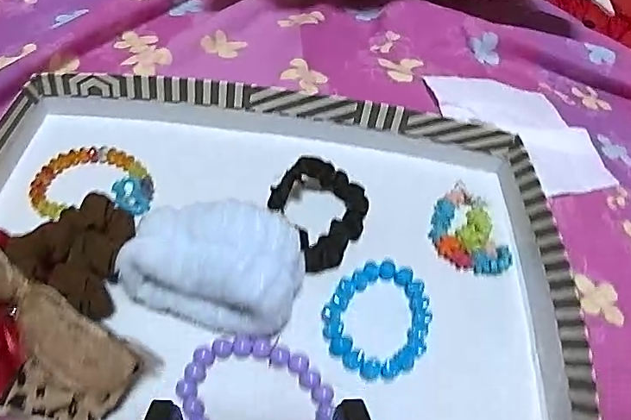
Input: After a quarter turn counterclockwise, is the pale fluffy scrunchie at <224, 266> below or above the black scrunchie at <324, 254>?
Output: Below
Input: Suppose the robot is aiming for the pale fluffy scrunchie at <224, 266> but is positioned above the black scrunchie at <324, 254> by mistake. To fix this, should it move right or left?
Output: Left
